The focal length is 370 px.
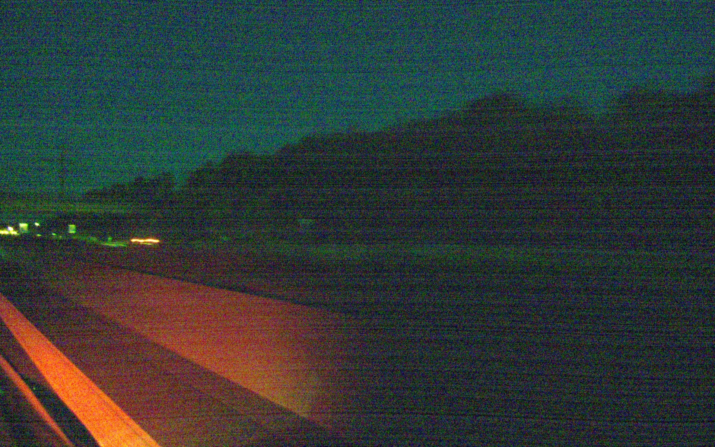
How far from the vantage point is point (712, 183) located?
2105 centimetres

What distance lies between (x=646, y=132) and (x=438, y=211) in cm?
1464

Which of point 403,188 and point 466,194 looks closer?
point 466,194

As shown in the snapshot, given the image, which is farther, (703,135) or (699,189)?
(703,135)

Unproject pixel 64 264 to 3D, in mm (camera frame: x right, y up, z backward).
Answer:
(-6954, -992, -8989)

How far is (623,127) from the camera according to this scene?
79.9 feet

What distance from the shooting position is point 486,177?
28247mm

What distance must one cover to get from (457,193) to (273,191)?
86.0 feet

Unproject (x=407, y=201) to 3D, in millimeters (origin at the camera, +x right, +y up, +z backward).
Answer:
(4595, 1690, -30978)

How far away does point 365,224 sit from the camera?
111 ft

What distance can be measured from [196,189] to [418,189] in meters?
50.4

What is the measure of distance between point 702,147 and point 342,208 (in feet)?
88.7

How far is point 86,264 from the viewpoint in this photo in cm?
770

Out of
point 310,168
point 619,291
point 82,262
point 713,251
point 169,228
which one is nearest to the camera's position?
point 619,291

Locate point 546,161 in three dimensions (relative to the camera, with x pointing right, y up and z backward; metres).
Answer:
(13.83, 4.21, -26.46)

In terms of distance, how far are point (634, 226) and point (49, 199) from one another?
80.4 metres

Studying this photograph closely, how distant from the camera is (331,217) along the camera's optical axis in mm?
37205

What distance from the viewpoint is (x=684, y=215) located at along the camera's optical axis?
2155cm

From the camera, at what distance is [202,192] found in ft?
223

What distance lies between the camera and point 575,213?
23.9 meters

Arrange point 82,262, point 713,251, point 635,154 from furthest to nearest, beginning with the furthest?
point 635,154 → point 713,251 → point 82,262

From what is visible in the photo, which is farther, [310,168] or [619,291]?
[310,168]

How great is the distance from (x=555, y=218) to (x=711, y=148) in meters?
9.88
